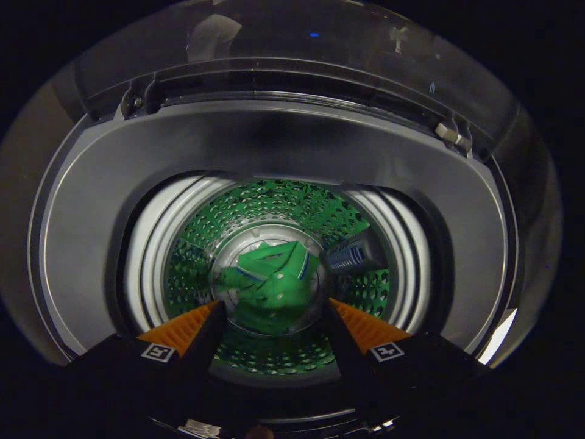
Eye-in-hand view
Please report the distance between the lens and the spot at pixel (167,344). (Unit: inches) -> 2.7 inches
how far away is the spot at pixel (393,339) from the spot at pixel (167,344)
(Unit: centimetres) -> 12.4 centimetres
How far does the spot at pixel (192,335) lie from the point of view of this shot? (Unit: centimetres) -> 8.7 centimetres
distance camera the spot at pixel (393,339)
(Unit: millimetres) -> 80 millimetres
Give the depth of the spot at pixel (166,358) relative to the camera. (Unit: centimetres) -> 5.2 centimetres
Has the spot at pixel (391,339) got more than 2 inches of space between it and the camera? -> yes
